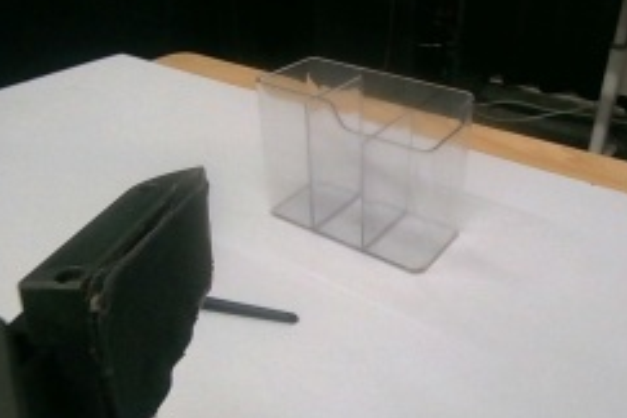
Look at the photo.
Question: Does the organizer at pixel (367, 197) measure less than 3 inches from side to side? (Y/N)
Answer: N.

